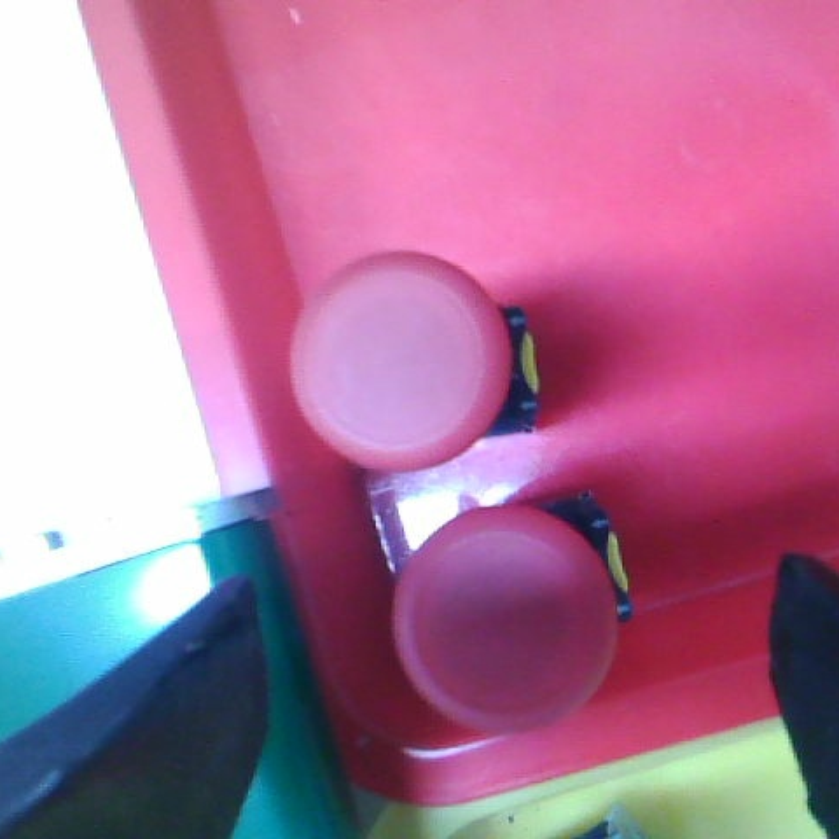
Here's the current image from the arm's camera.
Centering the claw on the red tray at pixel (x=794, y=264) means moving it 6.6 centimetres right and 3.0 centimetres up.
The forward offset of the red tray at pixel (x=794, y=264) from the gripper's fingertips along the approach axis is 10.2 centimetres.
